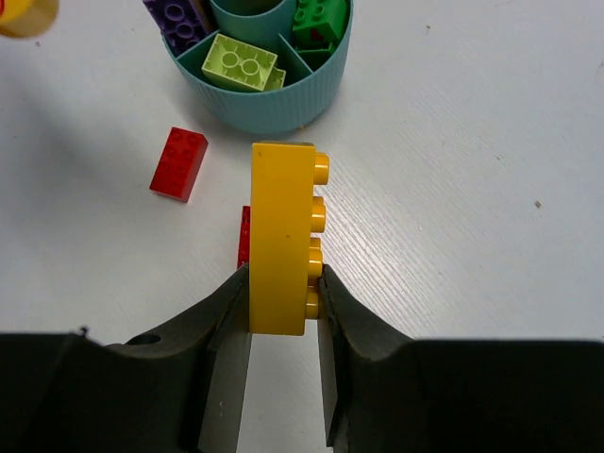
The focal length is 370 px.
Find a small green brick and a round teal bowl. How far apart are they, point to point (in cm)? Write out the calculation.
Small green brick: pixel (240, 66), depth: about 27.5 cm
Round teal bowl: pixel (279, 110), depth: about 29.4 cm
Difference across the image: about 4.0 cm
Depth difference = 29.4 - 27.5 = 1.9 cm
Total distance = sqrt(difference across the image^2 + depth difference^2) = sqrt(4.0^2 + 1.9^2) = 4.4 cm
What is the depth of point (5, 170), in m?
0.363
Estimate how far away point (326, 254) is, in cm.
33.8
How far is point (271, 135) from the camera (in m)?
0.359
